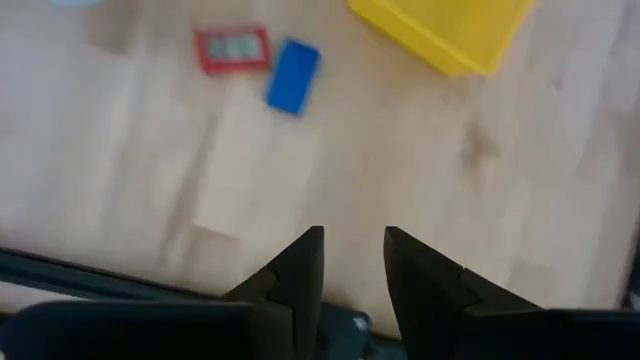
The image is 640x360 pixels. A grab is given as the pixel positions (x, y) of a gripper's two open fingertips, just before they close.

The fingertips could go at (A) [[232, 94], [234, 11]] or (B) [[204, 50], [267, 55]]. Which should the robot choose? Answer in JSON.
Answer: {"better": "A", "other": "too_narrow"}

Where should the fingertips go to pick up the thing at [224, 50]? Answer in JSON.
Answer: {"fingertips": [[233, 22], [239, 83]]}

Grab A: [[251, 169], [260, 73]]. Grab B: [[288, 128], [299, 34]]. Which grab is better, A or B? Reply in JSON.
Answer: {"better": "B", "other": "slips"}

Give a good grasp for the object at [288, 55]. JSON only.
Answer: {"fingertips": [[263, 69], [321, 91]]}

